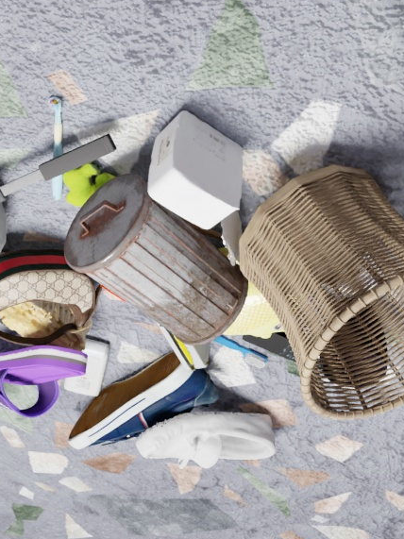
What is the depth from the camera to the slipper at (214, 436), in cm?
133.4
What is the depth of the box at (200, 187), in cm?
99.7
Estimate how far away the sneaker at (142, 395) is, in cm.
136.7
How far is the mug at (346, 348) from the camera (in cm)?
114.8
